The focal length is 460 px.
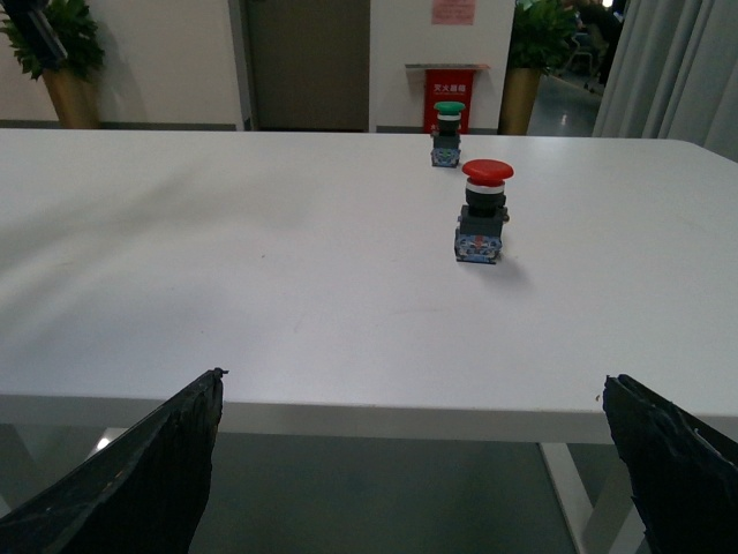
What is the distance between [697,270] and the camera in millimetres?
376

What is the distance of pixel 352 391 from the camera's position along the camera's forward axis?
256 millimetres

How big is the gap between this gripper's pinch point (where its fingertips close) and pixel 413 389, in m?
0.162

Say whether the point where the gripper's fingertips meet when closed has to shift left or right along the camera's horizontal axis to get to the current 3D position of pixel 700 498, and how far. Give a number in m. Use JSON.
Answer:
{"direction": "right", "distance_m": 0.046}

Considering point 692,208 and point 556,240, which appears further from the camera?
point 692,208

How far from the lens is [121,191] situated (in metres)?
0.518

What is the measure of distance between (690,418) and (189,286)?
12.97 inches

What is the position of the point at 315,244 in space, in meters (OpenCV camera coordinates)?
(-0.048, -0.034, 0.408)

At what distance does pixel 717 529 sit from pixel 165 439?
8.9 cm

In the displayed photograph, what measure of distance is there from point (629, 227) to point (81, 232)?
1.719 ft

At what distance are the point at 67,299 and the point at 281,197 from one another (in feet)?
0.772

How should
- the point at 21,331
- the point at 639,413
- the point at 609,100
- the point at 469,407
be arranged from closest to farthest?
the point at 639,413, the point at 469,407, the point at 21,331, the point at 609,100

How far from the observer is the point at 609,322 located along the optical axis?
312 mm

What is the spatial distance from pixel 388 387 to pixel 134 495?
0.650 feet

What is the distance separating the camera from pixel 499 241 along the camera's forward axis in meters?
0.361

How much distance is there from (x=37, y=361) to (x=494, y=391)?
27.2 centimetres

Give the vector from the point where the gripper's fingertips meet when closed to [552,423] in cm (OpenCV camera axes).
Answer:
(9.1, 5.3, 14.7)

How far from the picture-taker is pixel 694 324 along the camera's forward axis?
1.021 feet

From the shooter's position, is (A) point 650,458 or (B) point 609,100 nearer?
(A) point 650,458

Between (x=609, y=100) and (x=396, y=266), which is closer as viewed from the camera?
(x=396, y=266)

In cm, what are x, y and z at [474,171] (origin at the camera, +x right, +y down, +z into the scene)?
(7.8, -8.3, 34.2)

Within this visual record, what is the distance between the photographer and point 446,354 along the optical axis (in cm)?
28.2

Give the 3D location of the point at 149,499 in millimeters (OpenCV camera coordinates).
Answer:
(-35, 34, 72)

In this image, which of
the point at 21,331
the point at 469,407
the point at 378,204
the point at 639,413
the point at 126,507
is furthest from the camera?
the point at 378,204

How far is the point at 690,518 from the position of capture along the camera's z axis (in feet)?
0.250

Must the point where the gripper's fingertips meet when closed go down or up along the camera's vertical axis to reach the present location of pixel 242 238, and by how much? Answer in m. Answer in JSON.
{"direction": "up", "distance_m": 0.063}

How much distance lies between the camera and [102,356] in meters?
0.281
